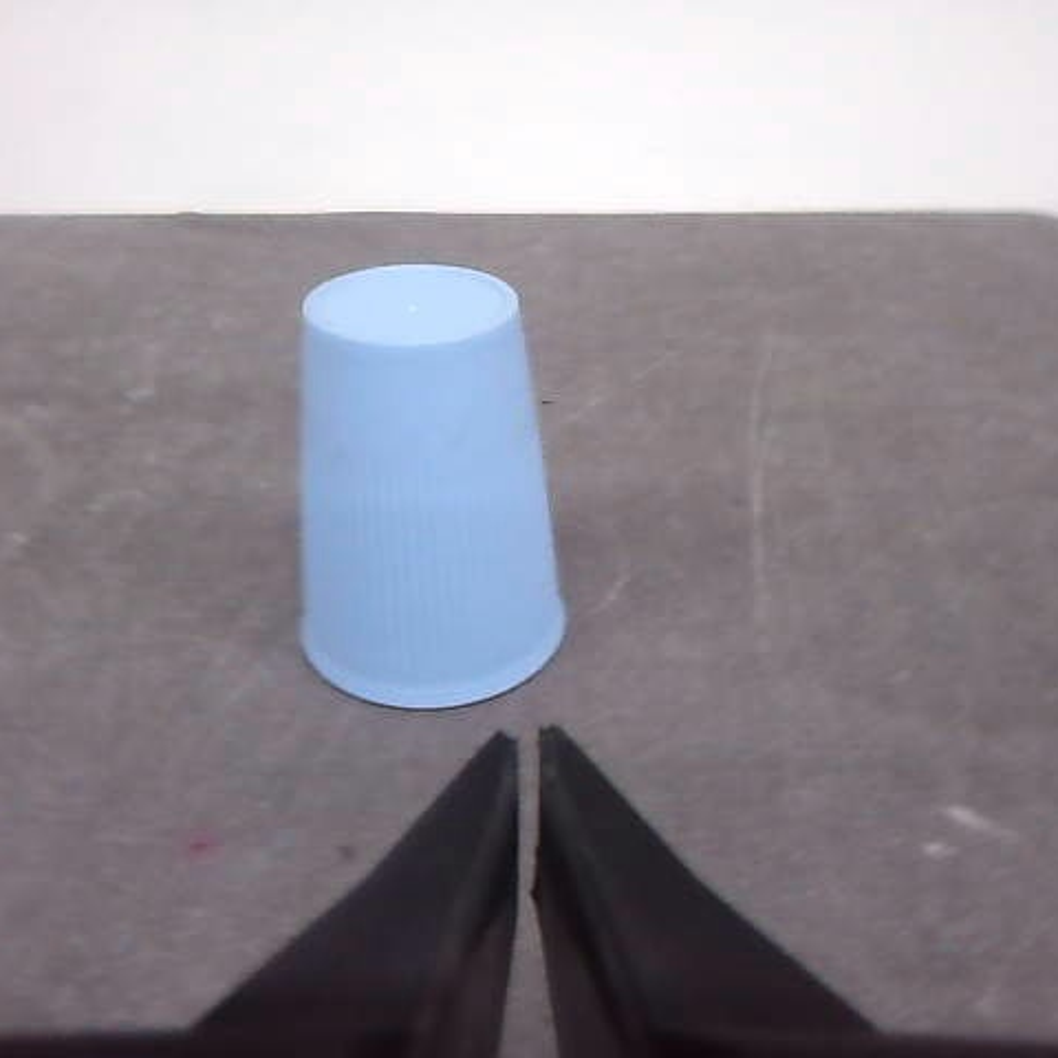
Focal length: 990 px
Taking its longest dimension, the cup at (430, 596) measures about 124 mm.
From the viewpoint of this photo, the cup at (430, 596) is 271 mm away.
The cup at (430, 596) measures 68 mm across.
